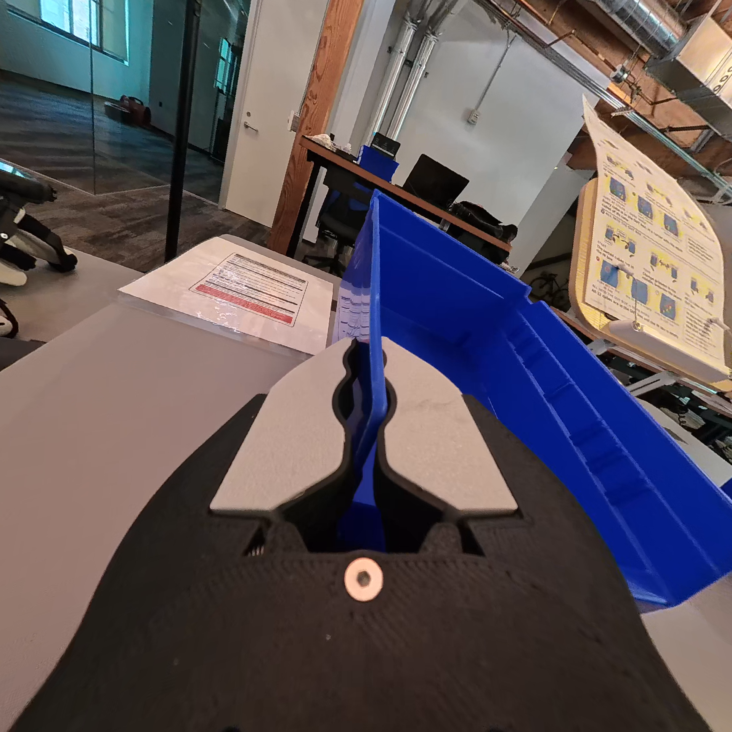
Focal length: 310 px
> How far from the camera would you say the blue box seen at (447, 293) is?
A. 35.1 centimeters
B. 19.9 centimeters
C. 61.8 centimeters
A
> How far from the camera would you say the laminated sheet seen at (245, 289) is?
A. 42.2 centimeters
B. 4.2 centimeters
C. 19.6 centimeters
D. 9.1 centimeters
A
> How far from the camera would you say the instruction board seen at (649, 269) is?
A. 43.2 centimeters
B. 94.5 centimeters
A
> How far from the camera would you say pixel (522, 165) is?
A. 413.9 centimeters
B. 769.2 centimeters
A
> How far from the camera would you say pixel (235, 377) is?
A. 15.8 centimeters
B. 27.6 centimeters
B
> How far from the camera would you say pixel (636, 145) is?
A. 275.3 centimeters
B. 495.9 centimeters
B
